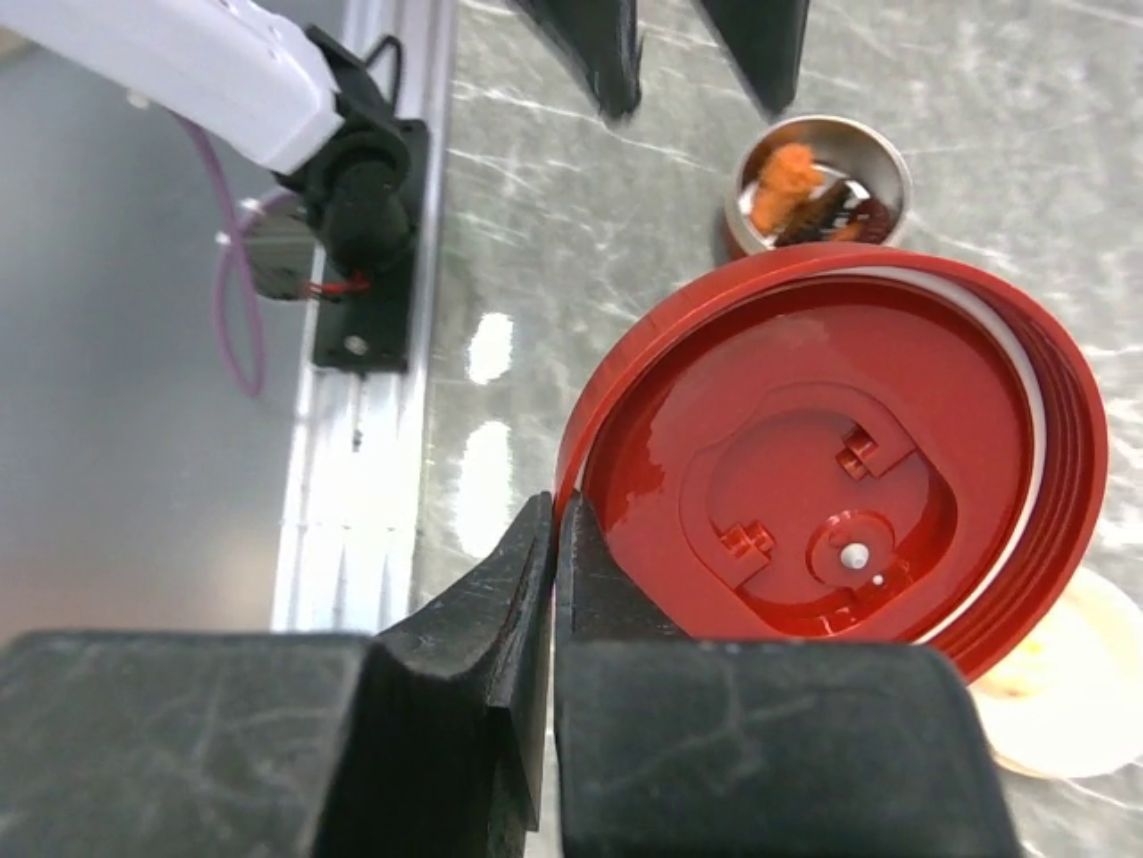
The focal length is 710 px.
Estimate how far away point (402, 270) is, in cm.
50.0
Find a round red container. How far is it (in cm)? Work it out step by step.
Location: (843, 442)
Edge pixels: (576, 407), (1103, 492)
Apparent size = sqrt((1103 - 576)**2 + (492 - 407)**2) = 534 px
Actual size ~ 11.1 cm
Distance = focal length * actual size / apparent size = 710 * 11.1 / 534 = 14.8 cm
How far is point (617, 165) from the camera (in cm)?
52.3
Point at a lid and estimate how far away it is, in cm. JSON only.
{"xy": [1068, 683], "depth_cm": 38.8}
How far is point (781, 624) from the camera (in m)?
0.17
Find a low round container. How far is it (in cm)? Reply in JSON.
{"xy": [850, 151], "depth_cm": 47.2}
